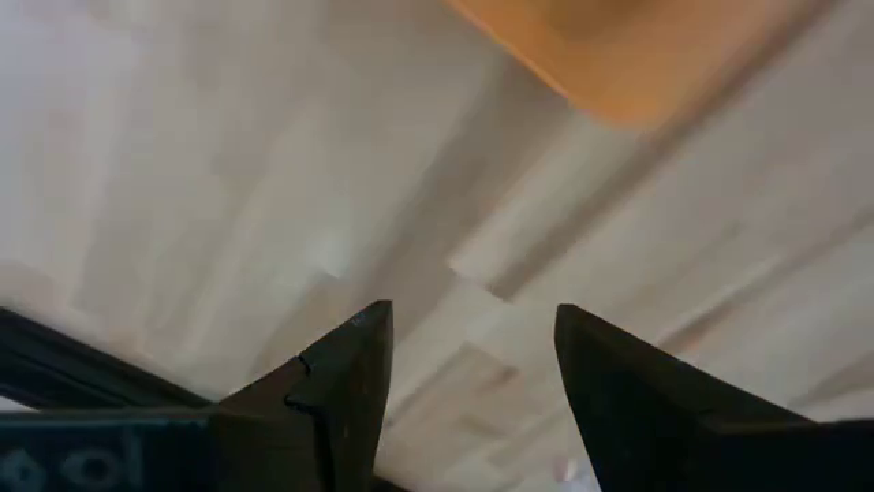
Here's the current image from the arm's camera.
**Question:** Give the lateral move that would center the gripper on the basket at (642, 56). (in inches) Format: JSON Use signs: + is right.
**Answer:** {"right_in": 3}

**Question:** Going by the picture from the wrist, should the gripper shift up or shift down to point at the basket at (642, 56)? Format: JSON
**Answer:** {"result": "up"}

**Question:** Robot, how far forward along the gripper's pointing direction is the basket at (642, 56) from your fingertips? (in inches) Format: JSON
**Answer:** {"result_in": 4}

